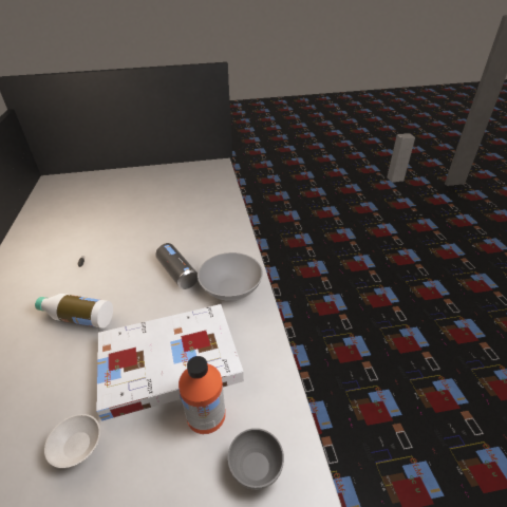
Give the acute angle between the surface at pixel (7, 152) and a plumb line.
About 0°
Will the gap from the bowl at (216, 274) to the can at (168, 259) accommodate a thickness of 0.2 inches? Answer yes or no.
Yes
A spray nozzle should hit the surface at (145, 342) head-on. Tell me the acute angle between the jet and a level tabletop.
About 90°
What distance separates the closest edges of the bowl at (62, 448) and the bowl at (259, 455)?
About 8.1 inches
